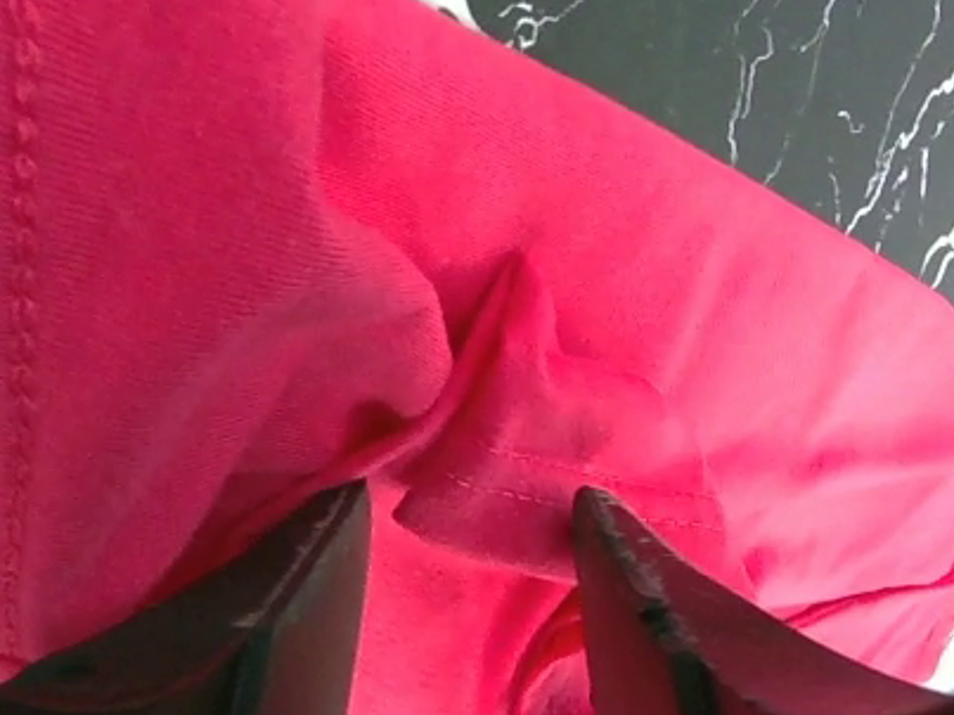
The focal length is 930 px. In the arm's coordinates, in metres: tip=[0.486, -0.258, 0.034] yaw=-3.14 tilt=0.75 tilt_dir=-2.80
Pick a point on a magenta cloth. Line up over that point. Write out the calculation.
Magenta cloth: at (136, 233)
Going straight down, the gripper lands at: (467, 504)
Error right in the image: about -0.046 m
Error up in the image: about 0.067 m
Image right, in the arm's axes = (cos(yaw), sin(yaw)) = (cos(-3.14), sin(-3.14)) = (-1.000, -0.002)
Image up, in the arm's axes = (-sin(yaw), cos(yaw)) = (0.002, -1.000)
Move = error right * image right + error up * image up = -0.046 * (-1.000, -0.002) + 0.067 * (0.002, -1.000) = (0.046, -0.067) m
Target = tip + move = (0.486, -0.258) + (0.046, -0.067) = (0.532, -0.325) m
Distance to move = sqrt(0.046^2 + (-0.067)^2) = 0.081 m
Lined up before the move (within 0.02 m)? 0.081 >= 0.02, so no
